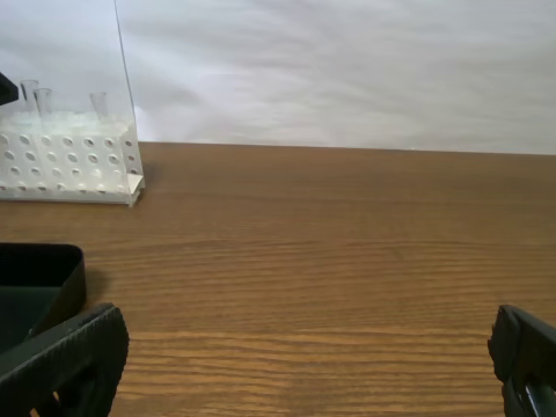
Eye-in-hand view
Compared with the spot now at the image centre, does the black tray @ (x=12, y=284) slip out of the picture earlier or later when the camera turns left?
later
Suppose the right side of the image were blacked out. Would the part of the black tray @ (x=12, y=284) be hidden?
no
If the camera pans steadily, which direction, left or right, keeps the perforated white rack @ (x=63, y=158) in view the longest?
left
